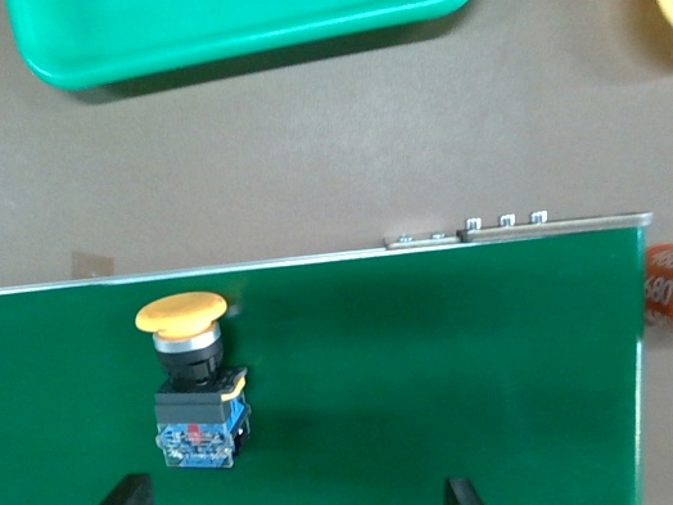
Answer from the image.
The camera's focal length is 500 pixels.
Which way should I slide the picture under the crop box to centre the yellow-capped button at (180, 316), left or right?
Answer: right
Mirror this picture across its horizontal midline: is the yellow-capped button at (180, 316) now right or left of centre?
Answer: left
